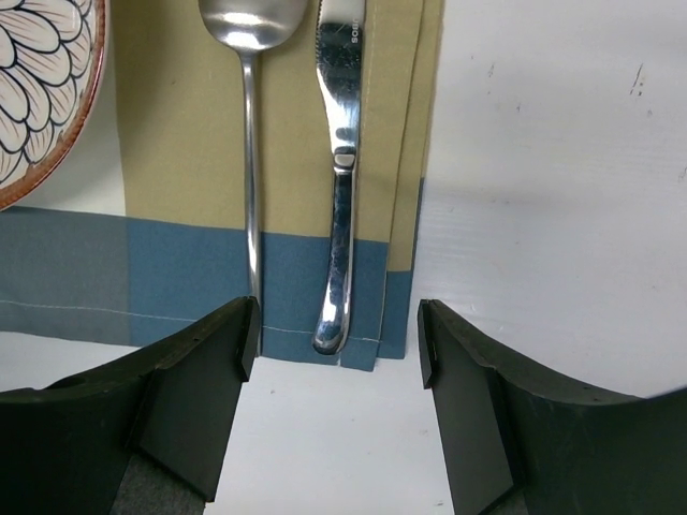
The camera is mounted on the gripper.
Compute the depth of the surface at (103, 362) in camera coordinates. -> about 255 millimeters
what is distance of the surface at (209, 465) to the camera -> about 109 millimeters
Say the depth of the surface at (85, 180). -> about 220 millimeters
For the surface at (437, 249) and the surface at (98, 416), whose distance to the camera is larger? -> the surface at (437, 249)
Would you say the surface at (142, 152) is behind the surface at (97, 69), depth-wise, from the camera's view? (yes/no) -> yes
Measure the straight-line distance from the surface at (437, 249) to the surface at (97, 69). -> about 178 millimeters
